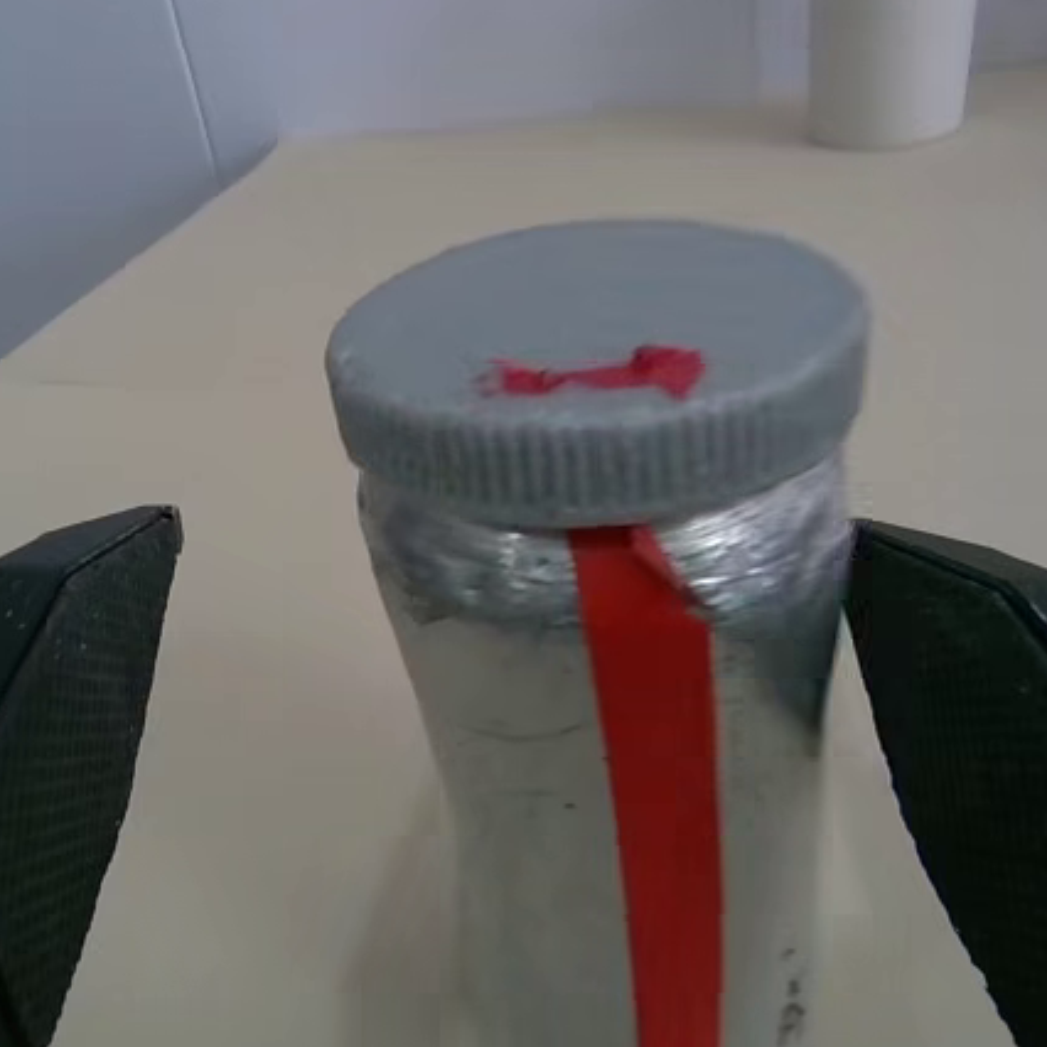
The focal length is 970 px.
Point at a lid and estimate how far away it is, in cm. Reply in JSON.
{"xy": [593, 372], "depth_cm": 7.5}
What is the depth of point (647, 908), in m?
0.086
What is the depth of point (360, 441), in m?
0.084
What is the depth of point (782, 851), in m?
0.090
